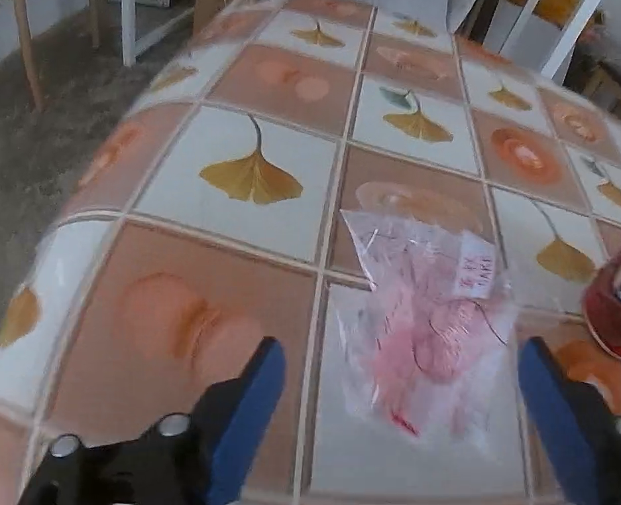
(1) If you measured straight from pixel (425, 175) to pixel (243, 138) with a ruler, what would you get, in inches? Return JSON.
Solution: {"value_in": 4.4}
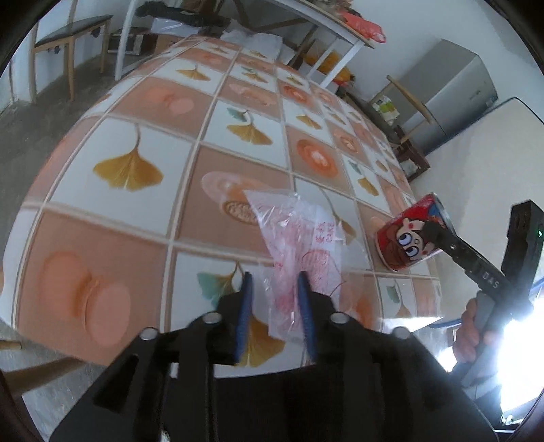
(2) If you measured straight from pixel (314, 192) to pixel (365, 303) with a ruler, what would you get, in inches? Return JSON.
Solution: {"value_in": 4.9}
